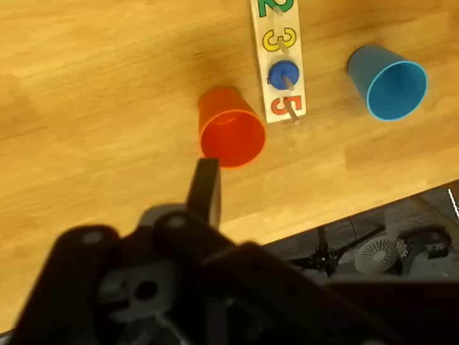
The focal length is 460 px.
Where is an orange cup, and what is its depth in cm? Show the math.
Position in the image: (230, 126)
Edges: (231, 86), (233, 167)
Size in the image = √((233 − 231)² + (167 − 86)²) = 81 px
Actual size ≈ 9.8 cm
Depth = focal length × actual size ÷ size in the image = 460 × 9.8 ÷ 81 = 55.7 cm
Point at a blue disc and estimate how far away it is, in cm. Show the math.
Position in the image: (284, 68)
Edges: (268, 75), (299, 75)
Size in the image = 299 − 268 = 31 px
Actual size ≈ 3.8 cm
Depth = focal length × actual size ÷ size in the image = 460 × 3.8 ÷ 31 = 56.4 cm
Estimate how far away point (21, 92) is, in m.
0.521
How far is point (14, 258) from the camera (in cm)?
62.8
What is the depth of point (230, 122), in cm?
59.9
